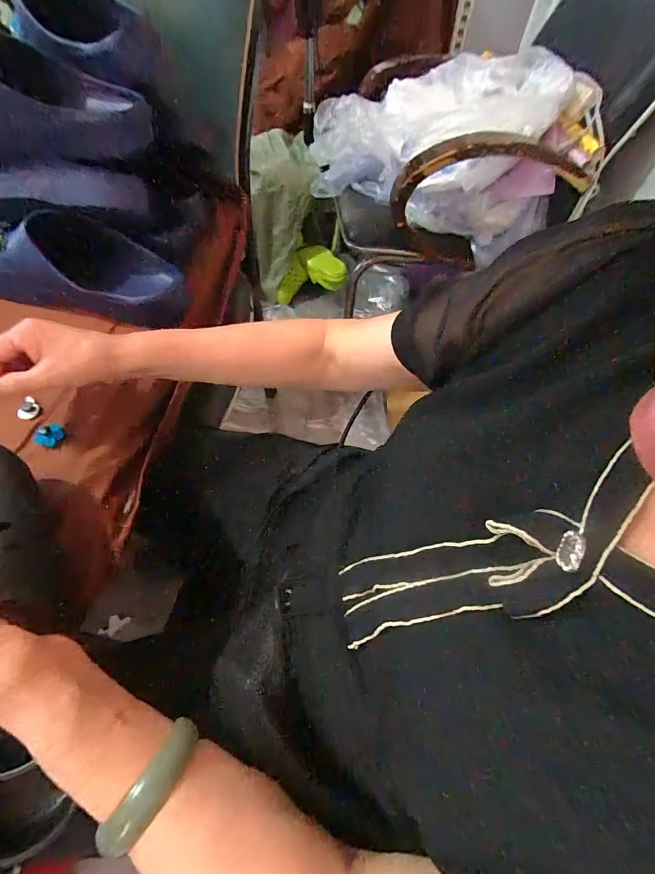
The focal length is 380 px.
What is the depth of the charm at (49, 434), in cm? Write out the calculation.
Edge pixels: (32, 436), (66, 436)
Physical size ~ 3.4 cm
Apparent size = 66 - 32 = 34 px
Distance = focal length * physical size / apparent size = 380 * 3.4 / 34 = 38.0 cm
